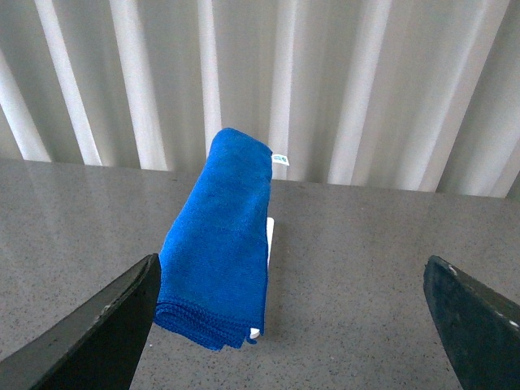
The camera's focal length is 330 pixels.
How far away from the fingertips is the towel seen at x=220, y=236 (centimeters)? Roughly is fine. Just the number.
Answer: 22
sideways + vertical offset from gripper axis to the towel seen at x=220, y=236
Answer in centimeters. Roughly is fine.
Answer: left: 5, down: 12
